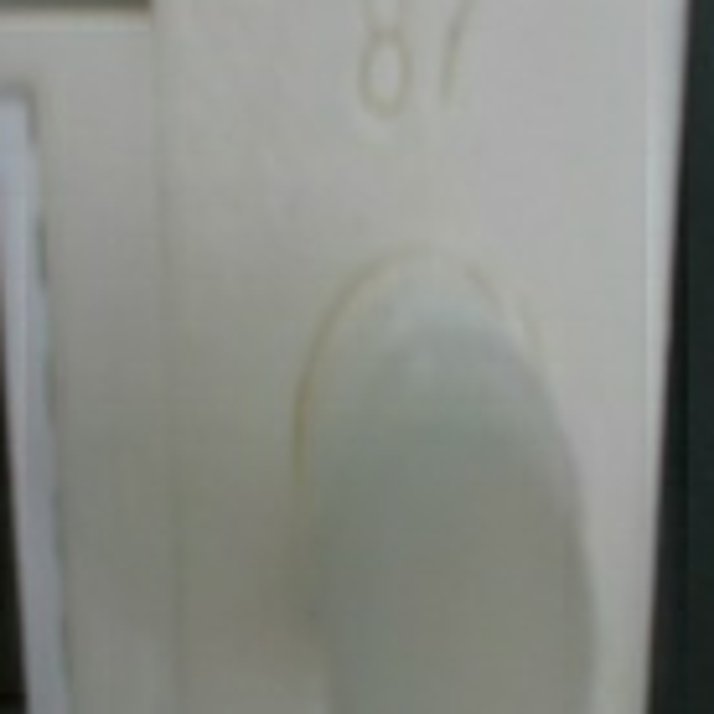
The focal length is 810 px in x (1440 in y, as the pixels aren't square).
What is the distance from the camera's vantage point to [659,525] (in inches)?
6.33

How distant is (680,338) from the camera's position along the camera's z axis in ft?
0.511

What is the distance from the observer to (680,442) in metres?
0.159

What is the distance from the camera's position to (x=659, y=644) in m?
0.165

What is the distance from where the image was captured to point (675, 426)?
0.158 metres
